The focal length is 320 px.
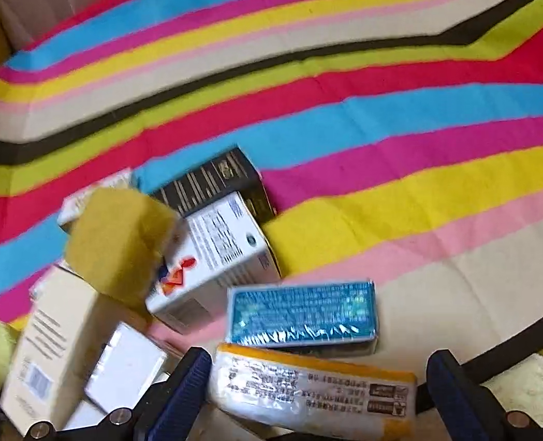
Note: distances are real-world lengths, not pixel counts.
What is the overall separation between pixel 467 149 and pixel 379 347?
0.17m

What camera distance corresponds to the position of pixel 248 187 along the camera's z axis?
175 mm

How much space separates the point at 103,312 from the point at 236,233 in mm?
80

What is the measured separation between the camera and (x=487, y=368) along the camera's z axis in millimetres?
124

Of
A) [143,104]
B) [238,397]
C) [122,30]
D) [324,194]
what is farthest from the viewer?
[122,30]

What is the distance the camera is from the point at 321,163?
0.23 meters

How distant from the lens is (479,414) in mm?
57

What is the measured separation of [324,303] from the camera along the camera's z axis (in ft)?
0.45

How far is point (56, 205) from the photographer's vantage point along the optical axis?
0.909ft

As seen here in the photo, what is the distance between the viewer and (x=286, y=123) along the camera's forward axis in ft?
0.87

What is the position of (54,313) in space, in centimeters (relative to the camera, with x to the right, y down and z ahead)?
(-11.9, 4.4, 13.8)

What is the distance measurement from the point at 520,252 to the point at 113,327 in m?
0.24

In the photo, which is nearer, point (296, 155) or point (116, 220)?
point (116, 220)

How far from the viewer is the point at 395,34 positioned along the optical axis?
369 mm

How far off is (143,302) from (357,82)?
276mm

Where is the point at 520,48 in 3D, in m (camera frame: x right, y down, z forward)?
(0.320, -0.256, 0.289)

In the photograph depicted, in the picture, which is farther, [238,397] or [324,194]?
[324,194]

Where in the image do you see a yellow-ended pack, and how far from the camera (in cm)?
(313, 398), 8.1 cm
